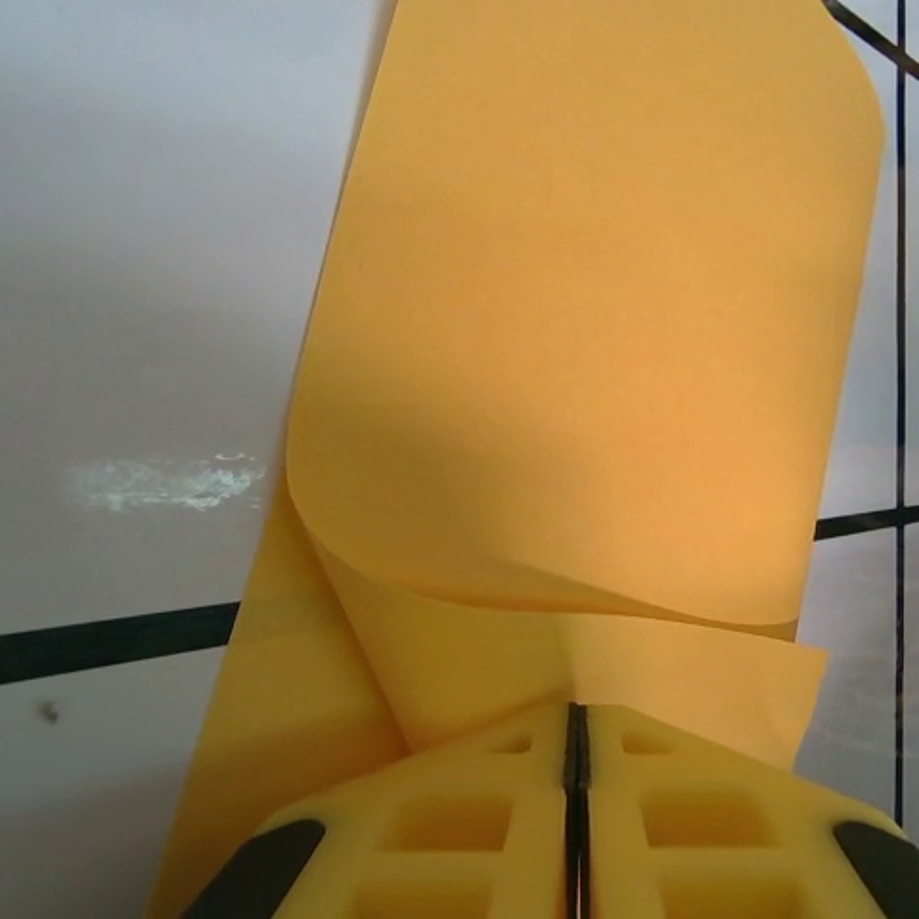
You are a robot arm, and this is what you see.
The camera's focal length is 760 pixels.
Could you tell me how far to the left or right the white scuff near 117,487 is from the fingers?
left 1.6 in
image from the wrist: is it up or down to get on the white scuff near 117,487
up
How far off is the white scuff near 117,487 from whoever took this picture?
2.6 in
